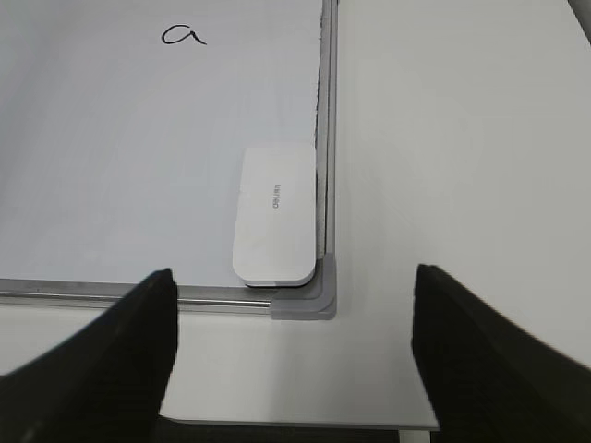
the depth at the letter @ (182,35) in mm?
about 523 mm
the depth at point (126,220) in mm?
about 387 mm
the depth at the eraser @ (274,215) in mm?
about 350 mm
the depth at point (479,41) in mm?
about 501 mm
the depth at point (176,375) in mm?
about 318 mm
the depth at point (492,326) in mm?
about 89 mm
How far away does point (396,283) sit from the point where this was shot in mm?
about 349 mm
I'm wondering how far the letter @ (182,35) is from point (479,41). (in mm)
about 333 mm
